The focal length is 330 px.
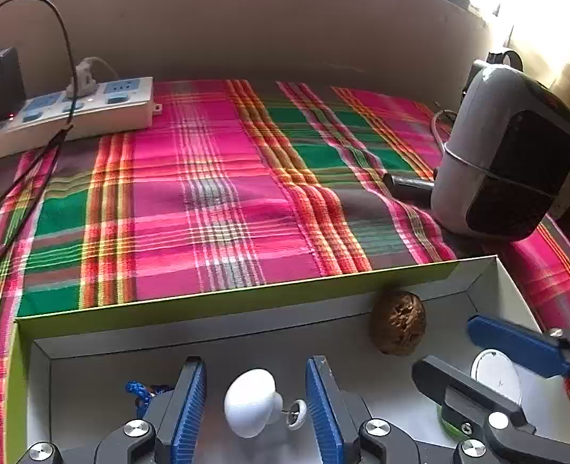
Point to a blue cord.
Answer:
(141, 390)

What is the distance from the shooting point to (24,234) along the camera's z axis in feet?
0.508

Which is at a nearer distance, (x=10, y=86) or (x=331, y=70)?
(x=10, y=86)

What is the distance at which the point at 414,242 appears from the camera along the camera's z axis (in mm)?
211

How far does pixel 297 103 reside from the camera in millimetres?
343

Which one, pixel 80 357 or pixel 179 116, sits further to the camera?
pixel 179 116

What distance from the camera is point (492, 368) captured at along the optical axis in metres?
0.114

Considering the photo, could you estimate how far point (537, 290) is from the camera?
8.29 inches

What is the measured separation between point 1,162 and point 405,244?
1.087 feet

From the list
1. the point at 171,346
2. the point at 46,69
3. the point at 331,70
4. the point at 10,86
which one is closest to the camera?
the point at 171,346

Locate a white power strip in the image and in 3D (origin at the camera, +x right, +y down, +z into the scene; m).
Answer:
(42, 125), at (-0.198, -0.099, 0.210)

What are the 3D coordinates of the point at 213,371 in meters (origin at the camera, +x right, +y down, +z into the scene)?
(-0.029, 0.057, 0.123)

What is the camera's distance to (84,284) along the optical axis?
0.139m

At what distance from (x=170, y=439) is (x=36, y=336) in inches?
2.96

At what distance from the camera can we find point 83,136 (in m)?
0.232

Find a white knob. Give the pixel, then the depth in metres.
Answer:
(249, 407), 0.097 metres

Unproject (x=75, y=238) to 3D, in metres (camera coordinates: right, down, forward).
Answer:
(-0.118, 0.000, 0.158)

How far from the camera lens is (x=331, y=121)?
32.3 cm

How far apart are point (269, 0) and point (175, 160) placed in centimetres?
30.8

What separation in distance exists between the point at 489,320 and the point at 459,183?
0.100m

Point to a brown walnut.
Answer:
(396, 327)
